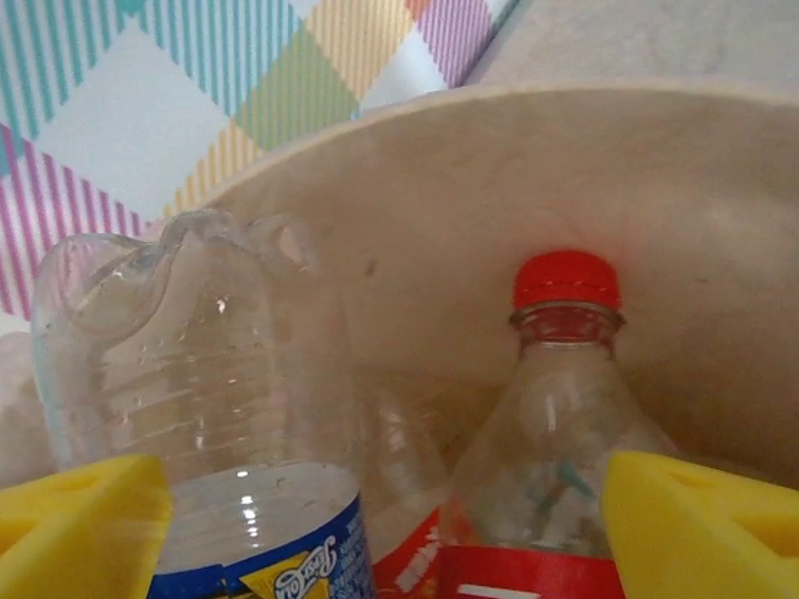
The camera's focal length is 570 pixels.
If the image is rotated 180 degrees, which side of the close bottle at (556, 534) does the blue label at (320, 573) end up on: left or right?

right

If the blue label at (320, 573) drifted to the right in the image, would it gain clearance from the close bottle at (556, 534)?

no

